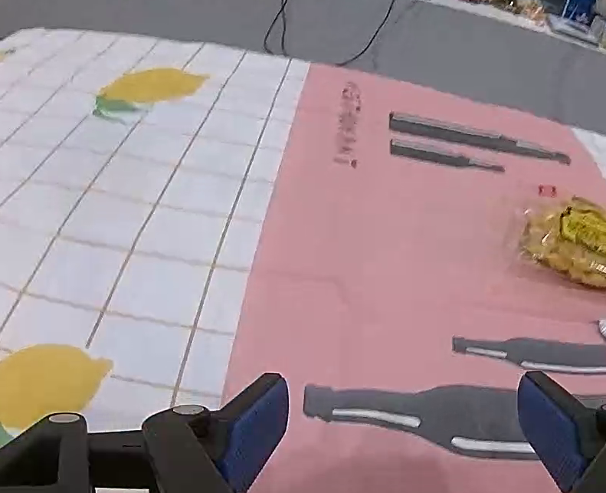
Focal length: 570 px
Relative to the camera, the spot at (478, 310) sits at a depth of 31 centimeters.
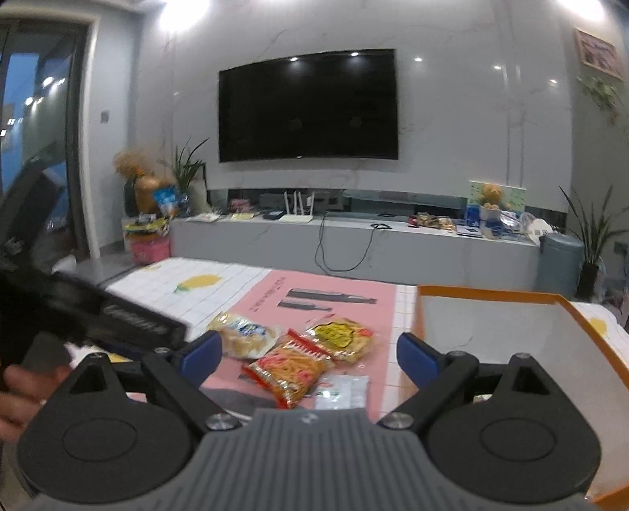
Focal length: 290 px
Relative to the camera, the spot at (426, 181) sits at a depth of 165 centimeters.
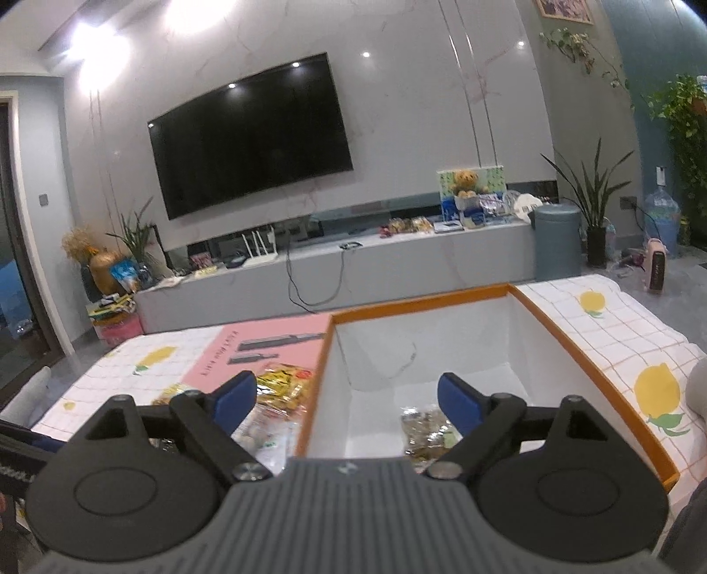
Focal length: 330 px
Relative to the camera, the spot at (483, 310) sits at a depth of 35 centimeters.
